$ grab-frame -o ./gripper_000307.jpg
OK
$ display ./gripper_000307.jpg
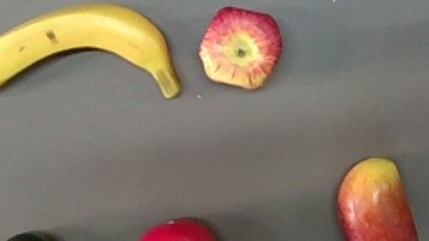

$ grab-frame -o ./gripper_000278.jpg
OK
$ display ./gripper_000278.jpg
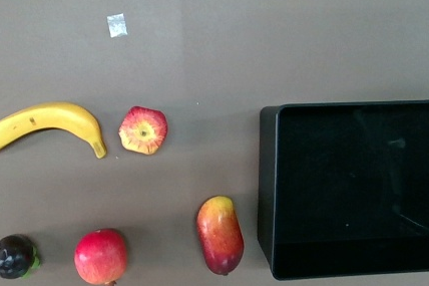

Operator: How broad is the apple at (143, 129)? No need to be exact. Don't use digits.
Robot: six centimetres
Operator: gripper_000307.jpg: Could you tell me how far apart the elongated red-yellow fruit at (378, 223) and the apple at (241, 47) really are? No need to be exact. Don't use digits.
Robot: nineteen centimetres
